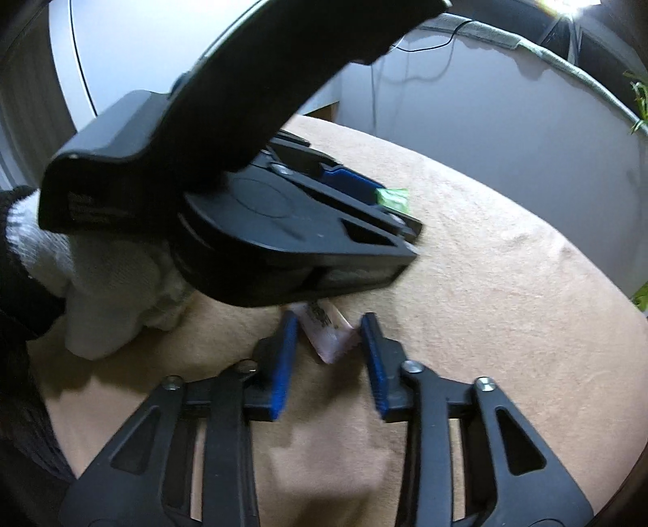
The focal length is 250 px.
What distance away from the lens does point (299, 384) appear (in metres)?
0.109

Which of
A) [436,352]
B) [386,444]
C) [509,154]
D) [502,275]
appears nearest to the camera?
[386,444]

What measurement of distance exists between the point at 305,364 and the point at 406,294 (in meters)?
0.067

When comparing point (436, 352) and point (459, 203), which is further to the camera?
point (459, 203)

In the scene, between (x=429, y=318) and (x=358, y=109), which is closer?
(x=429, y=318)

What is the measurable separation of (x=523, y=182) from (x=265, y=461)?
682mm

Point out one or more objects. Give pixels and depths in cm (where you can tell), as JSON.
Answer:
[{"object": "pink snack packet", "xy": [330, 335], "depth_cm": 11.7}, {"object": "green packet", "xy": [391, 200]}]

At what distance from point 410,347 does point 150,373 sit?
0.146 m

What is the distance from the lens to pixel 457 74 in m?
0.396

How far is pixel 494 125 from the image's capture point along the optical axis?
1.374 ft

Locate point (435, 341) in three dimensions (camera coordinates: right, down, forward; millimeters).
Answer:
(59, 45, 119)

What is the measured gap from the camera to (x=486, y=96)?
38.6 cm

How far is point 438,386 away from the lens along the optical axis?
0.063 meters

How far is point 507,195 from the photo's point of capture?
1.641ft

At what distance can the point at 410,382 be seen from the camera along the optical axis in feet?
0.224

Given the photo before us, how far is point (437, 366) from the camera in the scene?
0.111 metres

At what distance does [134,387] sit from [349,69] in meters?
0.791

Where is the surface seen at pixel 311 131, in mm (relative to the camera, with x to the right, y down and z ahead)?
(-16, -139, 253)
